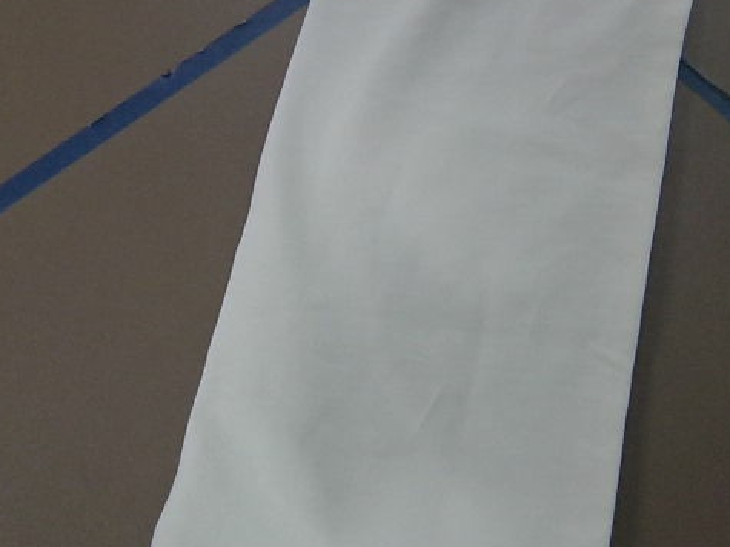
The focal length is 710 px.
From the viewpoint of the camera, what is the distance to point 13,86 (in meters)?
0.264

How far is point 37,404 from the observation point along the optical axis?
219 mm

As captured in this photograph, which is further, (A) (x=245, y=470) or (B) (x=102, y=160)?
(B) (x=102, y=160)

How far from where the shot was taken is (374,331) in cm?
21.3

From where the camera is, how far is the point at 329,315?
0.710ft

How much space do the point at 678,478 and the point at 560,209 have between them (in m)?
0.083

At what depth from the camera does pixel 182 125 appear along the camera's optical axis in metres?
0.249

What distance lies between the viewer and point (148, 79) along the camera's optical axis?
0.258m

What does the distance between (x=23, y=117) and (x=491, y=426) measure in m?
0.195

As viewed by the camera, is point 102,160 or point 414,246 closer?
point 414,246

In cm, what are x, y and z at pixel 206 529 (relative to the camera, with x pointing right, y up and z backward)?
(-4.4, -7.1, -19.8)

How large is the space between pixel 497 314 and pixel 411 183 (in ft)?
0.169

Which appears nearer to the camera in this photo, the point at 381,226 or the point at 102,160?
the point at 381,226

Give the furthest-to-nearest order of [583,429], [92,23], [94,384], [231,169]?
[92,23] → [231,169] → [94,384] → [583,429]

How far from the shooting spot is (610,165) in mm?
221

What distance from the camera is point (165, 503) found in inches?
8.01

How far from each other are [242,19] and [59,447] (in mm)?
159

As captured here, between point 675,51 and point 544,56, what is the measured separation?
0.042 m

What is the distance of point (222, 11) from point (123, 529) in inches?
7.10

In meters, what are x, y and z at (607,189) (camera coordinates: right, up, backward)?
(0.074, 0.026, -0.218)

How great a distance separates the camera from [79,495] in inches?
8.16

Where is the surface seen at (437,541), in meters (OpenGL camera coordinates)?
(0.019, -0.071, -0.189)

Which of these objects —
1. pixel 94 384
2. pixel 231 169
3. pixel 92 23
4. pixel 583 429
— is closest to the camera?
pixel 583 429
